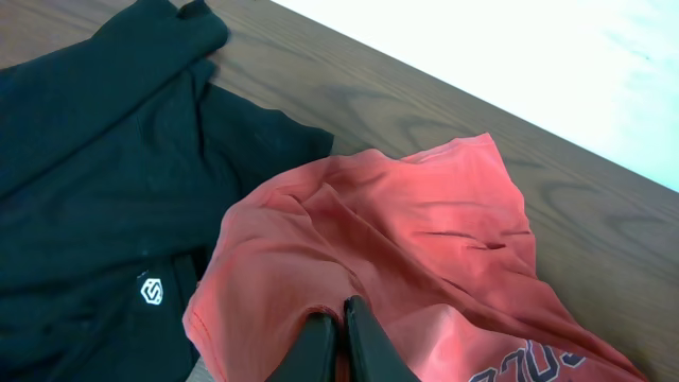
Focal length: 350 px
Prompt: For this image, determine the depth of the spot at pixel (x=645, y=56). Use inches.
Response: 14.5in

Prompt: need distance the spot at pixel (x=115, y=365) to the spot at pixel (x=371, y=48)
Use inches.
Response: 16.9in

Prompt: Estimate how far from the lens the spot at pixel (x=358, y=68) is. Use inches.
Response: 17.2in

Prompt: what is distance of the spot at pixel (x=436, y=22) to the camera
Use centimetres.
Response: 40.4cm

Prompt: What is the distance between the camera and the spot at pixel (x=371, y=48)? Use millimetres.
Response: 459mm

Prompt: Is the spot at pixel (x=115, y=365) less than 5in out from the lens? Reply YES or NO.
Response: NO

